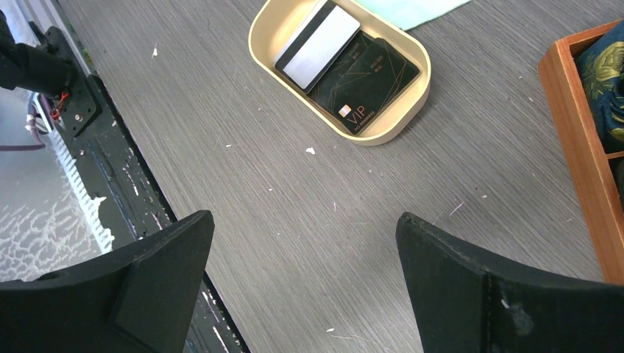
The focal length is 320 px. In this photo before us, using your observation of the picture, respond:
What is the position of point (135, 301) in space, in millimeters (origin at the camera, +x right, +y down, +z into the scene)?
(-46, 32, 84)

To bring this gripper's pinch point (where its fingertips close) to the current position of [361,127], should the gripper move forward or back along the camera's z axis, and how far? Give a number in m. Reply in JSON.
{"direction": "forward", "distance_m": 0.160}

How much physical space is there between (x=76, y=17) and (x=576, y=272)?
72.9 centimetres

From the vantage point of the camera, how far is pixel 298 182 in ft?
1.127

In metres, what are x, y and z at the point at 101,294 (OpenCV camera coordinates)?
(-0.046, 0.026, 0.071)

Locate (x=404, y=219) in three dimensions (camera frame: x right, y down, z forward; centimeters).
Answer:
(4.3, 1.7, 14.1)

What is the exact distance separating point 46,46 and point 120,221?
33.4 cm

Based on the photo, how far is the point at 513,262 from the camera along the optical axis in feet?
0.277

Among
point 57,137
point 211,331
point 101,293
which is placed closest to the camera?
point 101,293

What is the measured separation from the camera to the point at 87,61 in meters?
0.495

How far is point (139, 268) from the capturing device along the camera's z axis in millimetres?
86

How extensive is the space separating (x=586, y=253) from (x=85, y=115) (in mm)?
615

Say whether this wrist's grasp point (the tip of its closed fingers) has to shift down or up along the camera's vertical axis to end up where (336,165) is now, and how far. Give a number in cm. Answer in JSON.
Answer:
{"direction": "up", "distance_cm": 3.4}

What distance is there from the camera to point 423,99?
0.274 metres

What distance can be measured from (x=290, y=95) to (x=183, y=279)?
0.273 metres

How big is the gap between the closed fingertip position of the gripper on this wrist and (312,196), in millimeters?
187

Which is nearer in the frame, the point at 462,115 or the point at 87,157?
the point at 462,115

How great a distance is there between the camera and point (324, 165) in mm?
334

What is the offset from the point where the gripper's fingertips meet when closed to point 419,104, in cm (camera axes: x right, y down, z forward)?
(9.8, -8.4, 12.3)

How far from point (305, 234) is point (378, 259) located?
0.079 meters

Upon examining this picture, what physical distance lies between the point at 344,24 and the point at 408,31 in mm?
63

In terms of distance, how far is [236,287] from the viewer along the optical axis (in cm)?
36.2

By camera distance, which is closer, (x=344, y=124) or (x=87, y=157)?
(x=344, y=124)

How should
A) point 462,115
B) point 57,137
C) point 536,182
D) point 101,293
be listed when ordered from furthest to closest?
point 57,137 → point 462,115 → point 536,182 → point 101,293

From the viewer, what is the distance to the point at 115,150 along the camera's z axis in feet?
1.486

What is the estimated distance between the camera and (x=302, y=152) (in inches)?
13.57

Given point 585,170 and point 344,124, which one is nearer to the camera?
point 585,170
